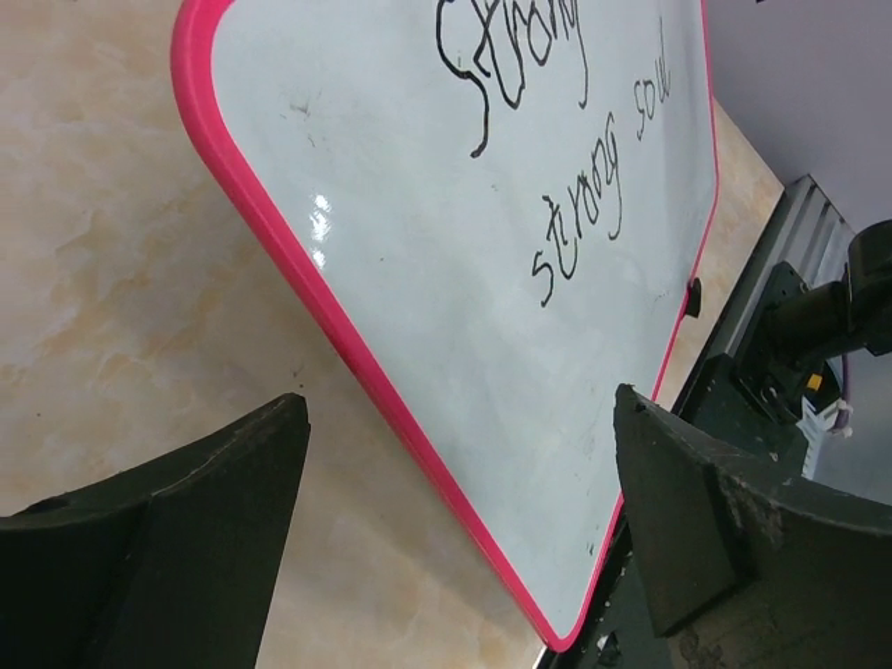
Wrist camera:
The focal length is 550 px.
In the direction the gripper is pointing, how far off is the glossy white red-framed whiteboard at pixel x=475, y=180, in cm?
~6.6cm
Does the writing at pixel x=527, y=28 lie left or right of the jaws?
right
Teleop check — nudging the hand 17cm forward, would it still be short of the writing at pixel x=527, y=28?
no
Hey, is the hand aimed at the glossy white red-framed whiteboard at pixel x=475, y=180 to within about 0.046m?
yes
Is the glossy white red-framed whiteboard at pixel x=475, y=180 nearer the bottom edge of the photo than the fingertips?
no
